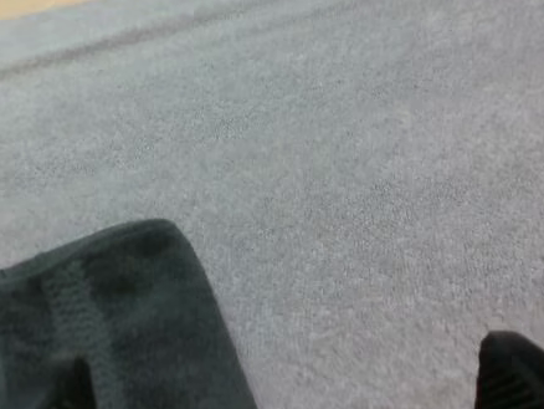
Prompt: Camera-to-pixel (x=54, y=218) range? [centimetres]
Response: approximately 45 cm

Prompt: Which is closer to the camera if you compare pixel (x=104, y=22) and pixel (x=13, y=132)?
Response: pixel (x=13, y=132)

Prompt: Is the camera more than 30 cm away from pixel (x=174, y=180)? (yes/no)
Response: yes

